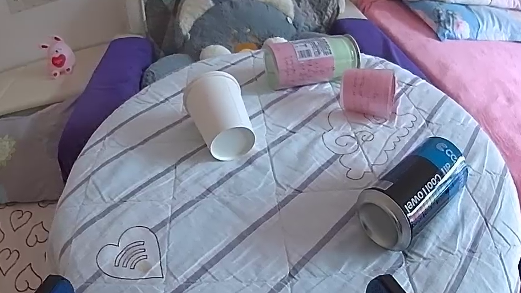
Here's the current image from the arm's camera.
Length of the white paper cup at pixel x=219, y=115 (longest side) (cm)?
10.9cm
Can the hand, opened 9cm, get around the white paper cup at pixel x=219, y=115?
yes
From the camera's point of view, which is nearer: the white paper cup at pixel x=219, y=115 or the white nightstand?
the white paper cup
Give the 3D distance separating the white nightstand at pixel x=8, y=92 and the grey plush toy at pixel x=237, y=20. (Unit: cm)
97.0cm
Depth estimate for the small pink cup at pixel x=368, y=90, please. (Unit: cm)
40.2cm
